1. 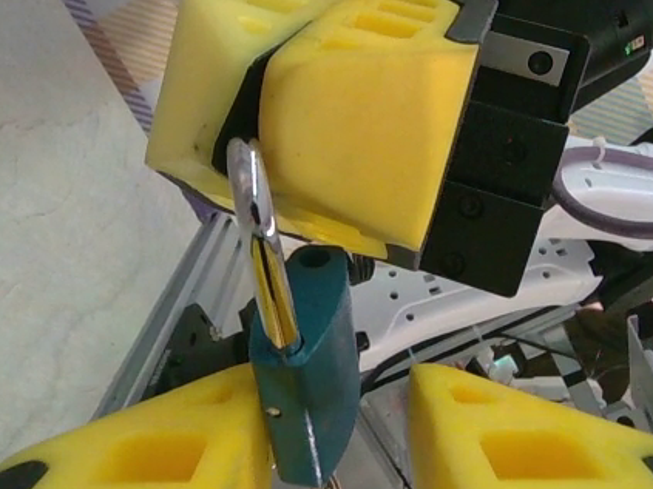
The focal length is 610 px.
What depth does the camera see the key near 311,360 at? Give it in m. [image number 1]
0.080 m.

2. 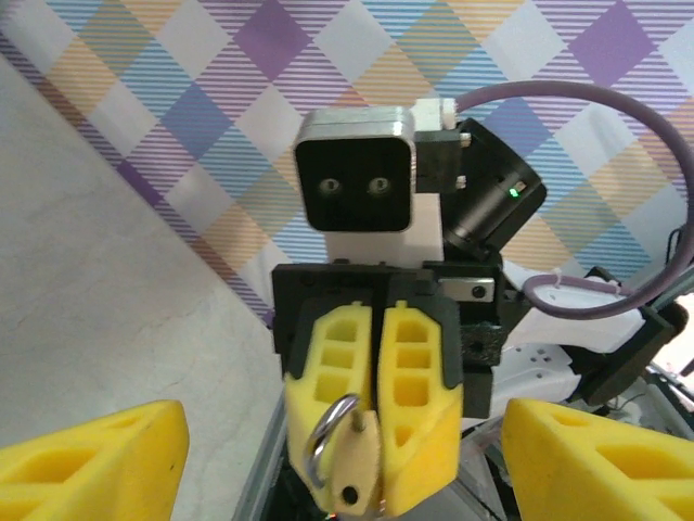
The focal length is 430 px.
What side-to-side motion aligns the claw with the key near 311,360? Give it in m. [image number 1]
0.004 m left.

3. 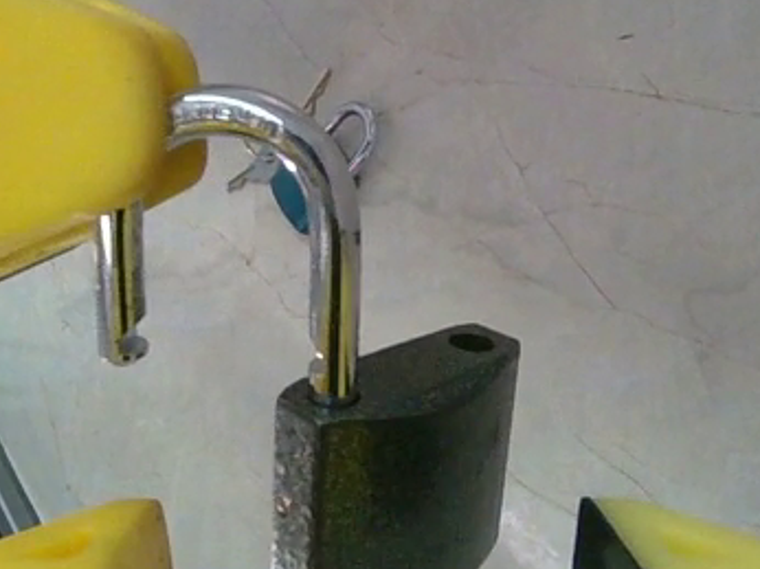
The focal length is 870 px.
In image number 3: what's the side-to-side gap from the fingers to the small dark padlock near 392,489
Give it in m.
0.002 m right.

